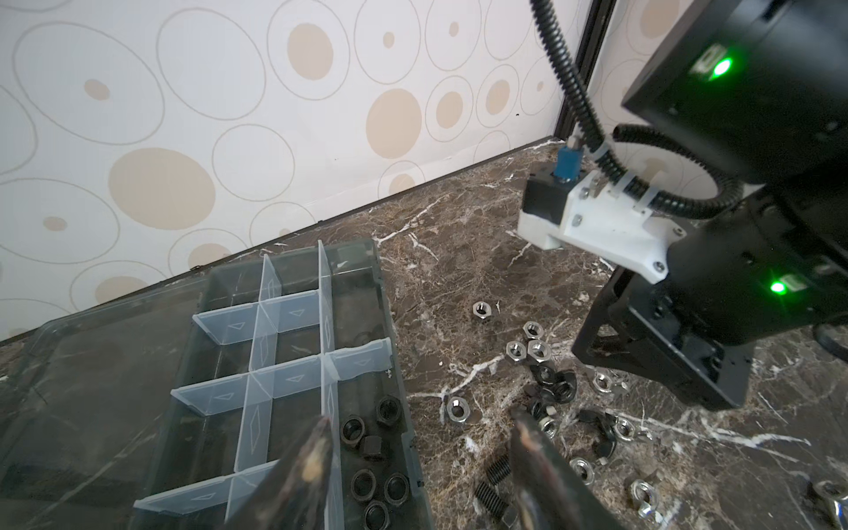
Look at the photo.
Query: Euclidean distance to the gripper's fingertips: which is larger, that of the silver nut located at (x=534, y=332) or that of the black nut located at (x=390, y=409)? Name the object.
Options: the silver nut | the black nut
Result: the silver nut
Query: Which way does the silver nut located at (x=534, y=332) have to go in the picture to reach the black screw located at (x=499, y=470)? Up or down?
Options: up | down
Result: down
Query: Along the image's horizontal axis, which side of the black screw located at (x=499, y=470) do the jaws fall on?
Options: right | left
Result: left
